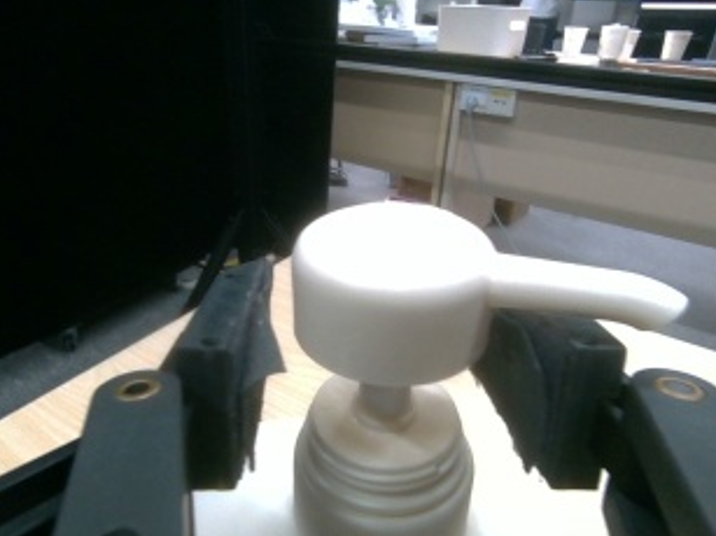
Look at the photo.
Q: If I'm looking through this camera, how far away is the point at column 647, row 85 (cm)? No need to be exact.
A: 100 cm
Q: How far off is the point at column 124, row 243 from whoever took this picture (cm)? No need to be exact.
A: 130 cm
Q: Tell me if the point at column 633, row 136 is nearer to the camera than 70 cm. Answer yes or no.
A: No
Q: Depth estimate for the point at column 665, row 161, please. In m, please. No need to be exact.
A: 1.35 m
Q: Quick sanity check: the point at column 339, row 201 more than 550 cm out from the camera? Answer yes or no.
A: No
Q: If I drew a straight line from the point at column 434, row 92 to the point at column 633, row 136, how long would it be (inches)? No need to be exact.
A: 23 in
